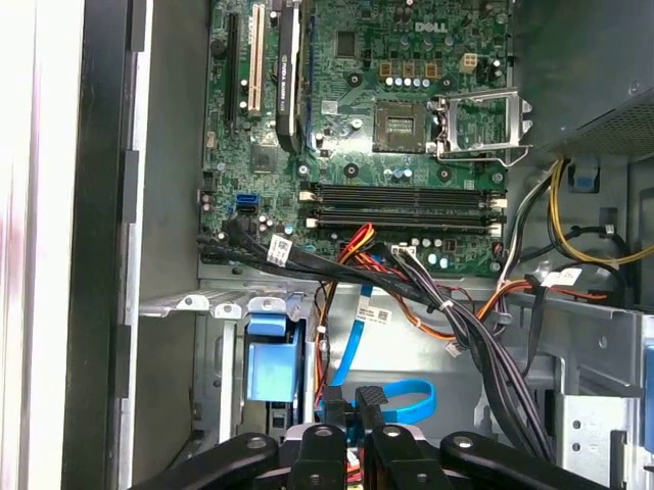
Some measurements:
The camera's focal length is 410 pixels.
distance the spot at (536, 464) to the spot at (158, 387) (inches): 9.0
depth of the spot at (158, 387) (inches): 10.2
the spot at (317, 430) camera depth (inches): 4.5
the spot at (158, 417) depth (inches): 10.1
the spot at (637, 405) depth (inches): 7.1
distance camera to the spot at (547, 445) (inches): 8.4
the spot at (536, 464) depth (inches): 3.8
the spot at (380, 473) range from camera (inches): 3.9
